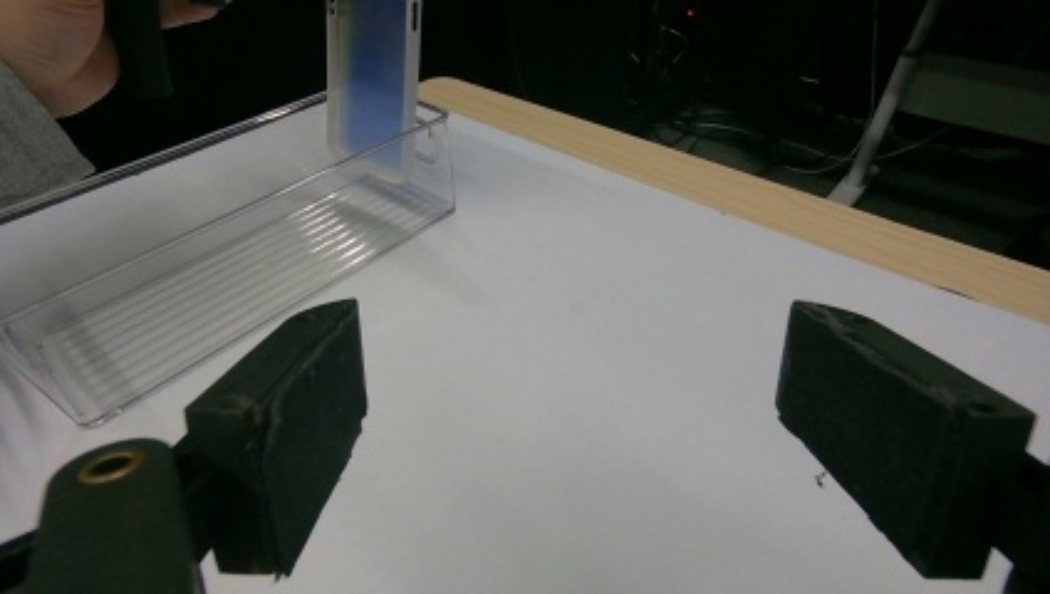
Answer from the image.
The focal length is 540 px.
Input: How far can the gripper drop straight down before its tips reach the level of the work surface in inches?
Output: I'd estimate 5 inches.
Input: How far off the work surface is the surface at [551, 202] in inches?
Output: It's 0 inches up.
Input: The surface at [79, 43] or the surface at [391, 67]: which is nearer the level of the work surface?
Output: The surface at [391, 67] is lower.
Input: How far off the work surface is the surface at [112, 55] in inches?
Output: Its height is 5 inches.
